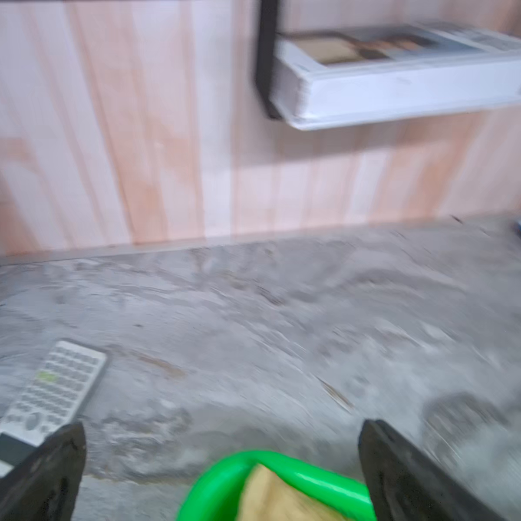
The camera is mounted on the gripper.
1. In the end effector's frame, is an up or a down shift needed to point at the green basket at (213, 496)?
Down.
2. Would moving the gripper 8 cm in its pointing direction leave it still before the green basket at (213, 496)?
No.
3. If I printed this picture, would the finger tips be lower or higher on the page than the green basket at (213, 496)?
Higher.
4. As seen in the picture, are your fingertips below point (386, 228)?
Yes.
